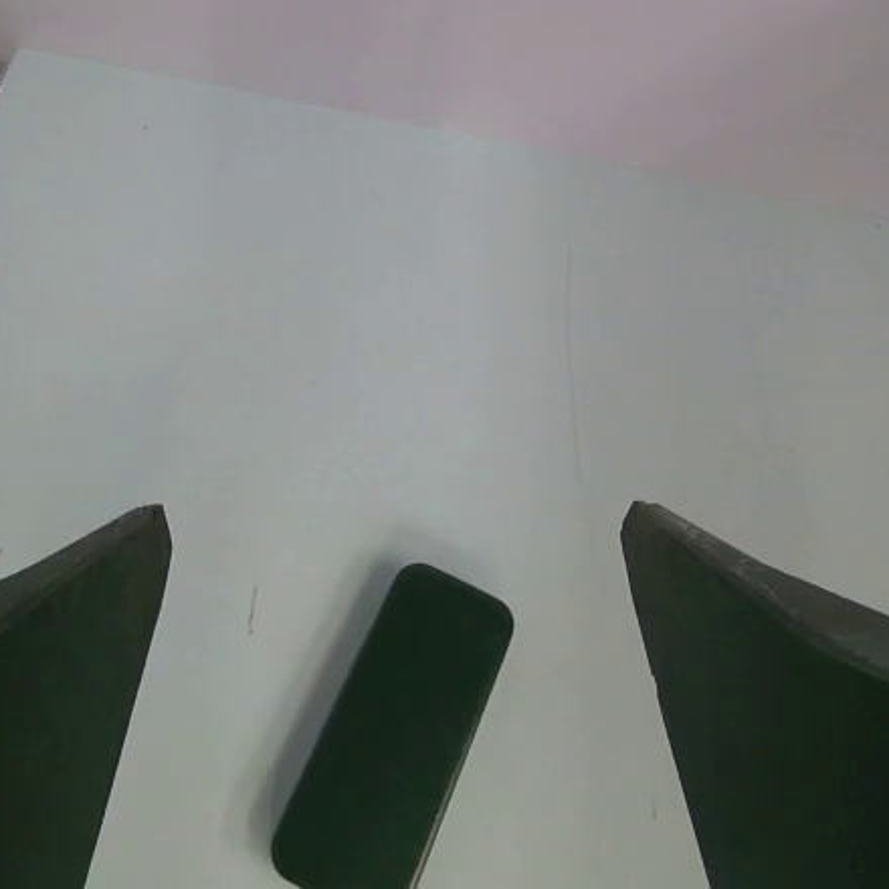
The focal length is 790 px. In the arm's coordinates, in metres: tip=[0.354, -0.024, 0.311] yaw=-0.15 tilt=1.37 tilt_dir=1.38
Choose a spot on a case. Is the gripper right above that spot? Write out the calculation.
Case: at (397, 730)
Spot straight below the gripper: (307, 708)
Gap right in the picture ≈ 0.043 m
Gap up in the picture ≈ -0.013 m
Picture right, in the arm's axes = (cos(yaw), sin(yaw)) = (cos(-0.15), sin(-0.15)) = (0.989, -0.149)
Picture up, in the arm's axes = (-sin(yaw), cos(yaw)) = (0.149, 0.989)
Move = gap right * picture right + gap up * picture up = 0.043 * (0.989, -0.149) + (-0.013) * (0.149, 0.989) = (0.041, -0.019) m
Goal = tip + move = (0.354, -0.024) + (0.041, -0.019) = (0.395, -0.043) m
Length of the move = sqrt(0.041^2 + (-0.019)^2) = 0.045 m
Lined up (within 0.02 m)? 0.045 >= 0.02, so no
